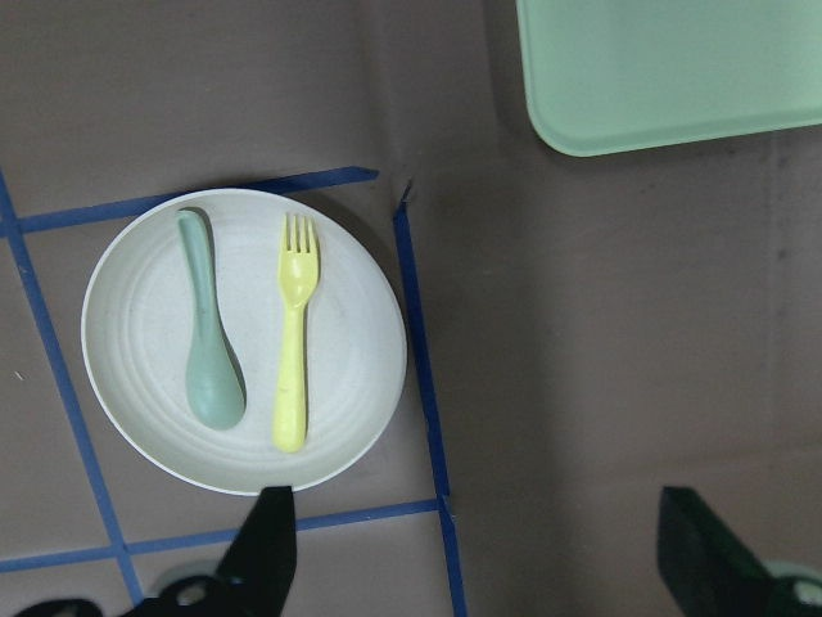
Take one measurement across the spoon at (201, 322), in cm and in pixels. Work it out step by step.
Actual size ~ 14.9 cm
Edge pixels: (179, 211), (222, 428)
Size in the image = sqrt((222 - 179)**2 + (428 - 211)**2) = 221 px
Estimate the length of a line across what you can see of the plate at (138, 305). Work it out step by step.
Actual size ~ 20.2 cm
Edge pixels: (85, 359), (402, 322)
Size in the image = sqrt((402 - 85)**2 + (359 - 322)**2) = 319 px
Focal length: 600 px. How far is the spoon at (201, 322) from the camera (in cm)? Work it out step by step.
Depth = focal length * actual size / size in the image = 600 * 14.9 / 221 = 40.5 cm
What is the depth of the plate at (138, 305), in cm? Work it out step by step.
Depth = focal length * actual size / size in the image = 600 * 20.2 / 319 = 38.0 cm
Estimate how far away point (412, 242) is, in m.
0.39
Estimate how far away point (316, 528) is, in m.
0.45
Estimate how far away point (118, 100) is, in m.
0.36
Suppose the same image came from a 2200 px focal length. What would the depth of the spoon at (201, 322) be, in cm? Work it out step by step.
Depth = focal length * actual size / size in the image = 2200 * 14.9 / 221 = 148.3 cm
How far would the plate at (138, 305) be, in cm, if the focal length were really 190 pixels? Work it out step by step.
Depth = focal length * actual size / size in the image = 190 * 20.2 / 319 = 12.0 cm
